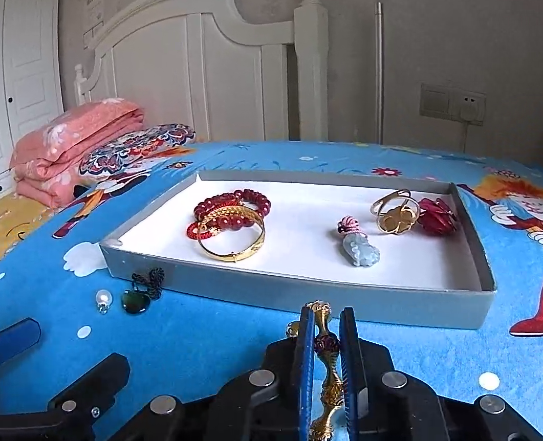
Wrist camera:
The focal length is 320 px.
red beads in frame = 1.
